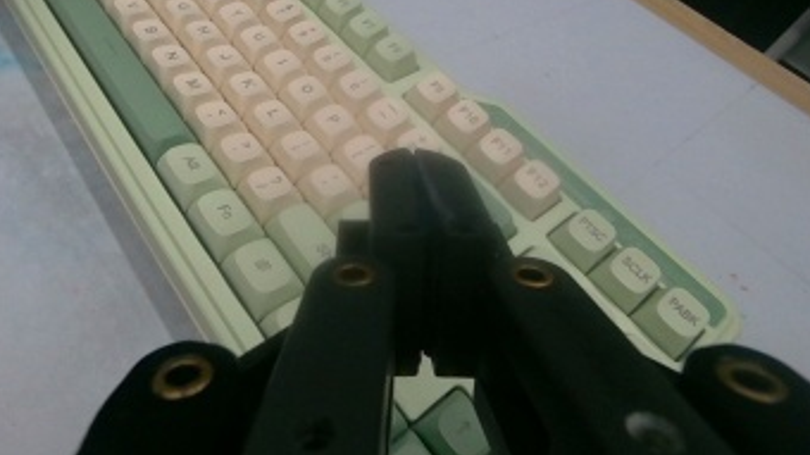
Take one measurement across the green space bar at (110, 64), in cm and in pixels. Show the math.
Actual size ~ 1.6 cm
Endpoints: (94, 75), (130, 51)
Size in the image = sqrt((130 - 94)**2 + (75 - 51)**2) = 43 px
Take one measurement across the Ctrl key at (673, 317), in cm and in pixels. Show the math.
Actual size ~ 2.0 cm
Endpoints: (652, 340), (694, 297)
Size in the image = sqrt((694 - 652)**2 + (340 - 297)**2) = 60 px
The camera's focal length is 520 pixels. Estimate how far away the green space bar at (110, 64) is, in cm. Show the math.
Distance from the camera = focal length * actual size / size in the image = 520 * 1.6 / 43 = 19.3 cm
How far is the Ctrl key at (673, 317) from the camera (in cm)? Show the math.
Distance from the camera = focal length * actual size / size in the image = 520 * 2.0 / 60 = 17.3 cm
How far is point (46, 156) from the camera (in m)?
0.202
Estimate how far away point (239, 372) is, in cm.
6.1
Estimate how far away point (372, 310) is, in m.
0.065
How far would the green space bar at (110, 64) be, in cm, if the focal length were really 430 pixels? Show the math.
Distance from the camera = focal length * actual size / size in the image = 430 * 1.6 / 43 = 16.0 cm
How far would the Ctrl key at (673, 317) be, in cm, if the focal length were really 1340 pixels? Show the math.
Distance from the camera = focal length * actual size / size in the image = 1340 * 2.0 / 60 = 44.7 cm
